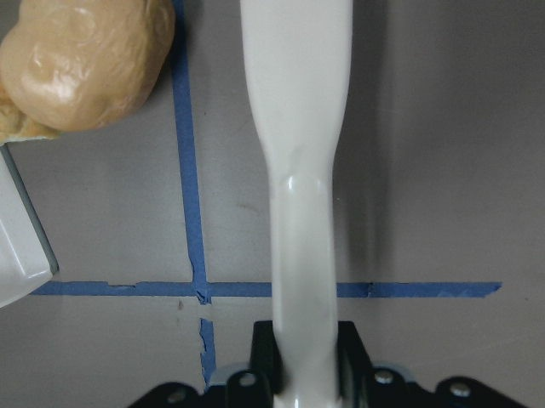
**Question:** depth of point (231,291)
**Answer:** The z-distance from the camera to point (231,291) is 254 mm.

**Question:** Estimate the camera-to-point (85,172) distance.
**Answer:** In this image, the depth of point (85,172) is roughly 244 mm.

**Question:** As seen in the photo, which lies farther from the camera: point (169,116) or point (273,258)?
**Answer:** From the camera's viewpoint, the farther of point (169,116) and point (273,258) is point (169,116).

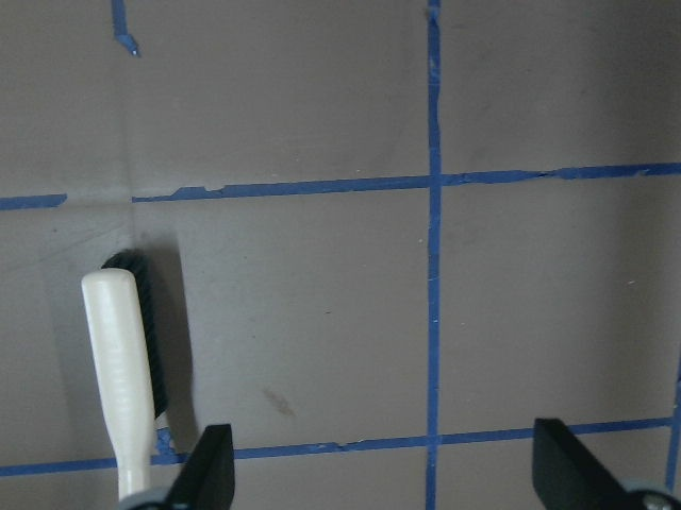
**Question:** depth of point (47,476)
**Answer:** The z-distance from the camera to point (47,476) is 453 mm.

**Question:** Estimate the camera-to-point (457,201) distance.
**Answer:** In this image, the depth of point (457,201) is roughly 424 mm.

